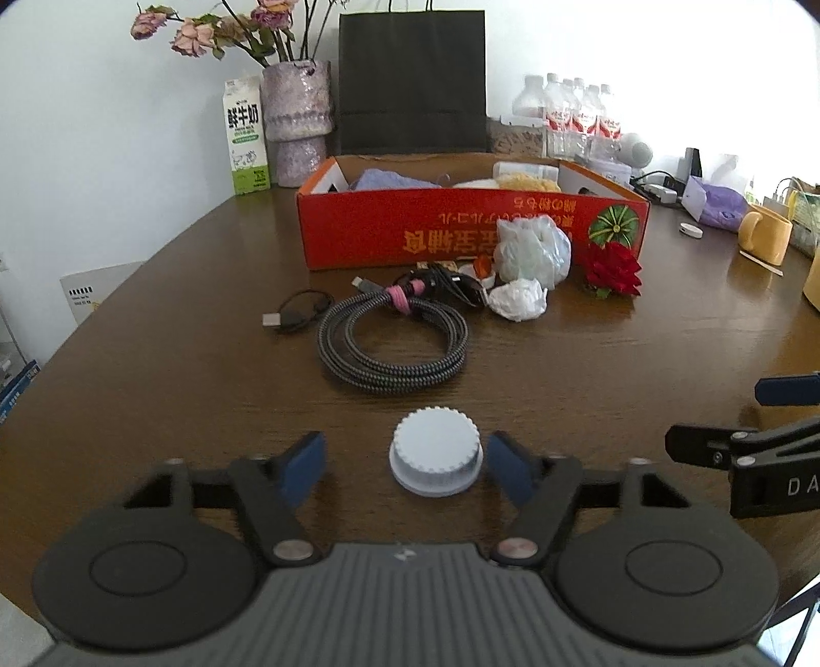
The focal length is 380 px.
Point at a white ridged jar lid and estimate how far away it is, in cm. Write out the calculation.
Position in the image: (436, 454)
Endpoints: (389, 461), (480, 443)
Size in the image = sqrt((480 - 389)^2 + (461 - 443)^2) = 93 px
Actual size ≈ 4.0 cm
Depth = focal length * actual size / size in the image = 380 * 4.0 / 93 = 16.3 cm
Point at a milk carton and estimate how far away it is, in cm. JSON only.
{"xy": [240, 100], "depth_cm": 55.3}
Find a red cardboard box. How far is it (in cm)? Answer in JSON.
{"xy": [377, 228], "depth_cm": 30.9}
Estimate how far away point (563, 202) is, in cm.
29.7
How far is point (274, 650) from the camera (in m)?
0.035
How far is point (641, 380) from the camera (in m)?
0.207
